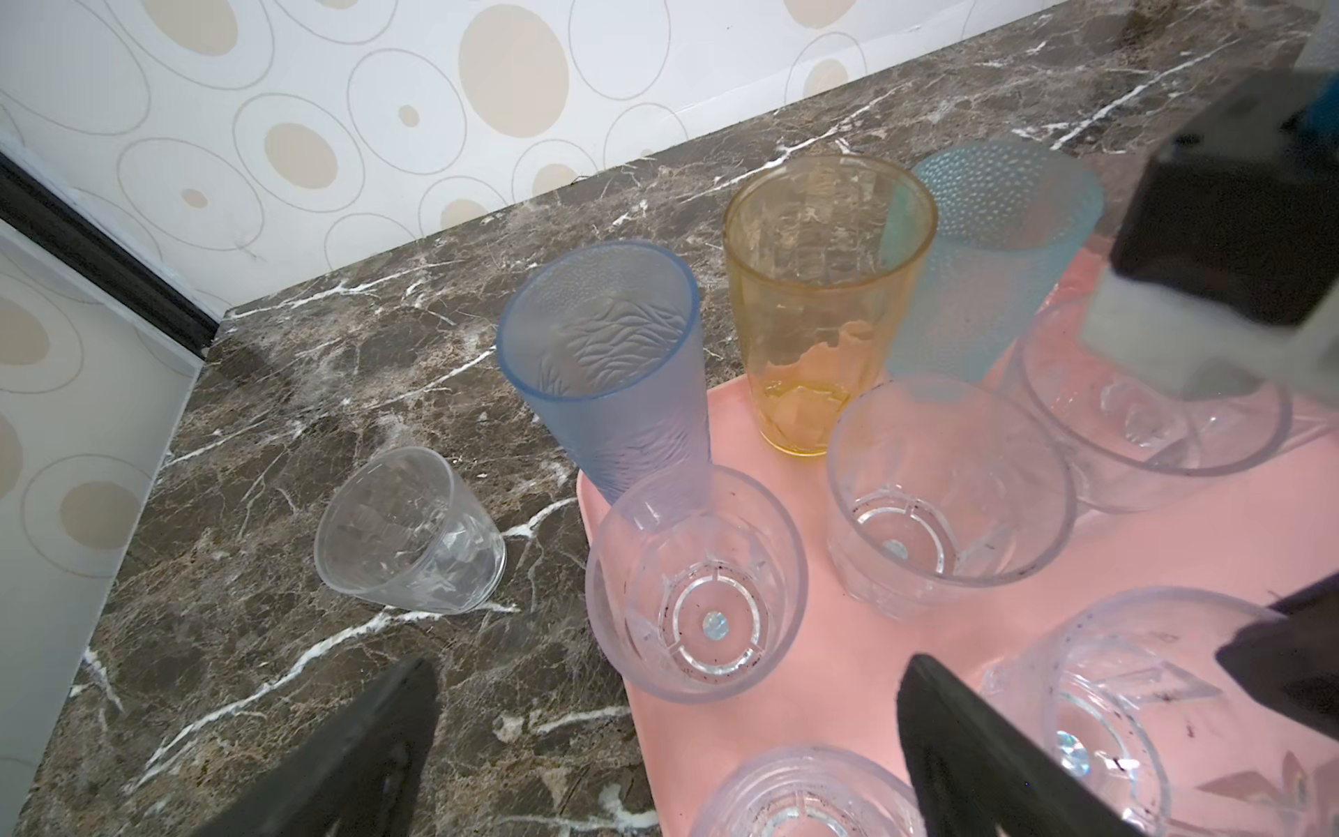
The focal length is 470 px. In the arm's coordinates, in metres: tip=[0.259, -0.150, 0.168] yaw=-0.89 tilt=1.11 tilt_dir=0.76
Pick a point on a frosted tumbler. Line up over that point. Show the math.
Frosted tumbler: at (602, 323)
Spot straight below the gripper: (718, 748)
Error right in the image: about -0.035 m
Error up in the image: about 0.153 m
Image right, in the arm's axes = (cos(yaw), sin(yaw)) = (cos(-0.89), sin(-0.89)) = (0.629, -0.777)
Image up, in the arm's axes = (-sin(yaw), cos(yaw)) = (0.777, 0.629)
Move = error right * image right + error up * image up = -0.035 * (0.629, -0.777) + 0.153 * (0.777, 0.629) = (0.097, 0.123) m
New position = tip + move = (0.259, -0.150) + (0.097, 0.123) = (0.356, -0.027) m
Length of the move = sqrt(0.097^2 + 0.123^2) = 0.157 m
Already lined up (within 0.02 m)? 0.157 >= 0.02, so no
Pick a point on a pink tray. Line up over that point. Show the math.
Pink tray: at (1215, 527)
Spot straight below the gripper: (718, 748)
Error right in the image: about 0.248 m
Error up in the image: about 0.078 m
Image right, in the arm's axes = (cos(yaw), sin(yaw)) = (cos(-0.89), sin(-0.89)) = (0.629, -0.777)
Image up, in the arm's axes = (-sin(yaw), cos(yaw)) = (0.777, 0.629)
Move = error right * image right + error up * image up = 0.248 * (0.629, -0.777) + 0.078 * (0.777, 0.629) = (0.217, -0.144) m
New position = tip + move = (0.259, -0.150) + (0.217, -0.144) = (0.476, -0.294) m
Length of the move = sqrt(0.217^2 + (-0.144)^2) = 0.260 m
Already lined up (within 0.02 m)? 0.260 >= 0.02, so no
